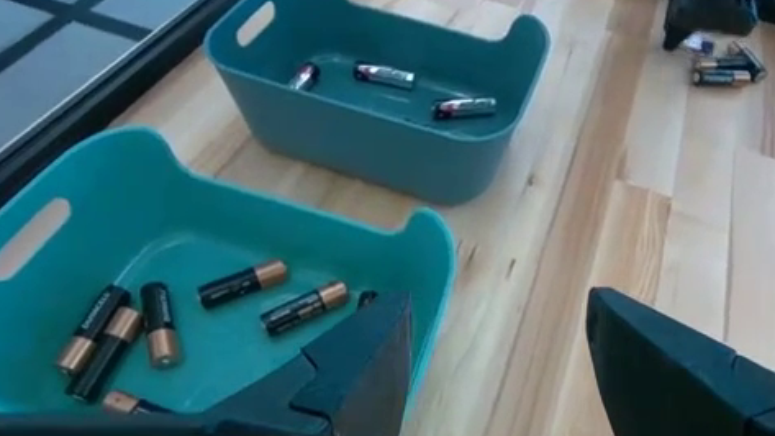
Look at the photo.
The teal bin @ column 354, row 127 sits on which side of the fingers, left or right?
Left.
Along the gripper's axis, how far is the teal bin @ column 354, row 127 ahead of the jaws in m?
About 0.224 meters.
